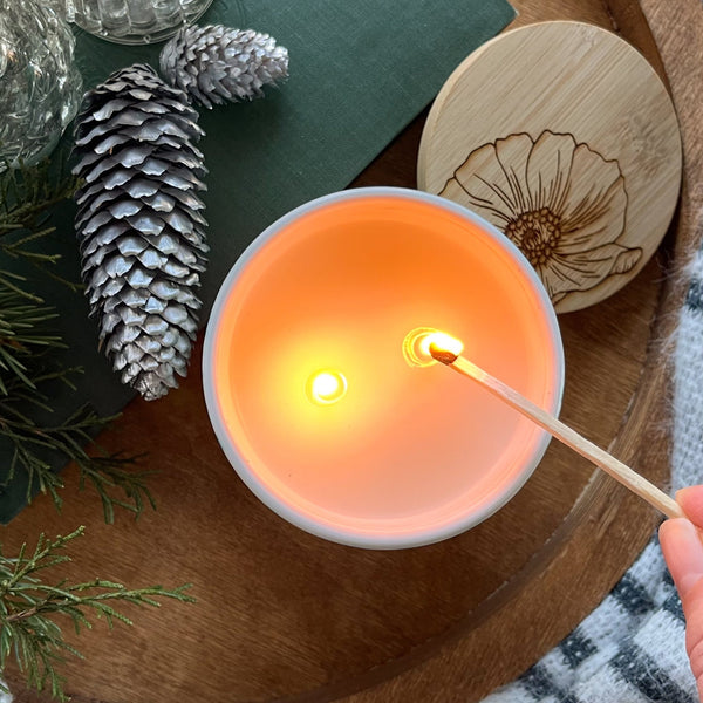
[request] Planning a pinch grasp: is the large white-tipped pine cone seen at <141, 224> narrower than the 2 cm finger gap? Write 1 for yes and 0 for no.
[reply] 0
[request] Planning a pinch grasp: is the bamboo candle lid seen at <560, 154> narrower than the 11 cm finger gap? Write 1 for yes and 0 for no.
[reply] 1
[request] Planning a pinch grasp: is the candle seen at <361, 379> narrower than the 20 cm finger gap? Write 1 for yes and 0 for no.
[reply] 1
